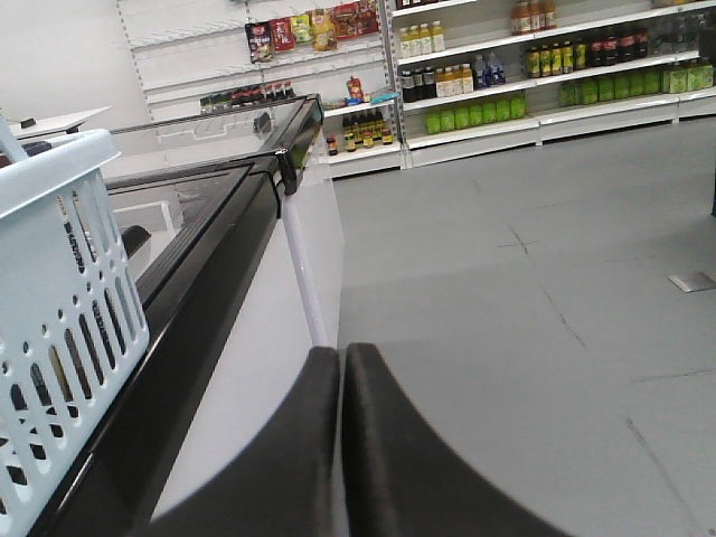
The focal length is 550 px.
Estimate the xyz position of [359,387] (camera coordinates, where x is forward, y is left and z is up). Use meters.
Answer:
(0.098, -0.003, -0.025)

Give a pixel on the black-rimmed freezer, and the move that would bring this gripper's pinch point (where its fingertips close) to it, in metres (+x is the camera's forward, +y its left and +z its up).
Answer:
[214, 256], offset (0.436, 0.132, 0.018)

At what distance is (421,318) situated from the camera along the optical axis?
2.024 metres

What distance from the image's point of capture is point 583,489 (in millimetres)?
1234

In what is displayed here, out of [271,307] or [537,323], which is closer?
[271,307]

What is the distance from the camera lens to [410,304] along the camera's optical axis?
2128mm

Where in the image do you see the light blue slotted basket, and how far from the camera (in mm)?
(62, 326), 277 mm

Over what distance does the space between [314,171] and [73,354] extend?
1.136 metres

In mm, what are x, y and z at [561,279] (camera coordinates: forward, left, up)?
(2111, -820, -132)

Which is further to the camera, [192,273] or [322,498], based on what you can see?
[192,273]

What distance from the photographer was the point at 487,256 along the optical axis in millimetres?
2408

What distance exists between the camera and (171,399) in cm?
39.8

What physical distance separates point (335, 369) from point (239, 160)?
3.013 feet

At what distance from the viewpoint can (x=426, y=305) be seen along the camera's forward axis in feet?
6.905

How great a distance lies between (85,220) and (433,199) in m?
3.003

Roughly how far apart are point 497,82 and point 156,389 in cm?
390.7

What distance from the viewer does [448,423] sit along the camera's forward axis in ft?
4.915

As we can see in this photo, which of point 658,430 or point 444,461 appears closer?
point 444,461

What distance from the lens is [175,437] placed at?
1.278 ft
